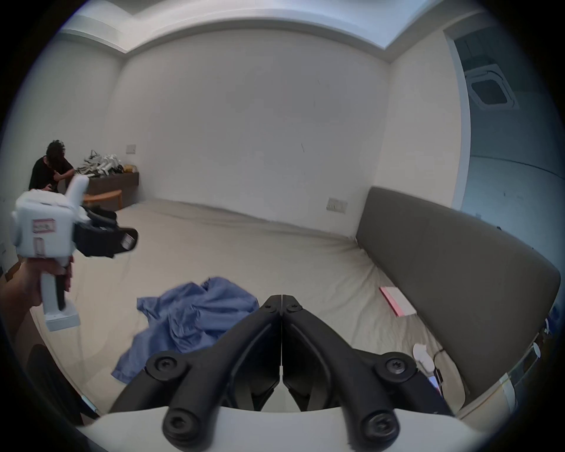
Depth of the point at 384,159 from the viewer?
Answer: That's 1183 mm.
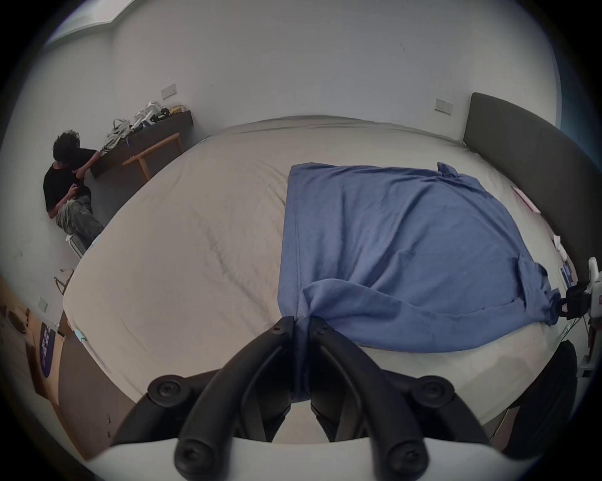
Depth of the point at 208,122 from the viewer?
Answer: That's 1126 mm.
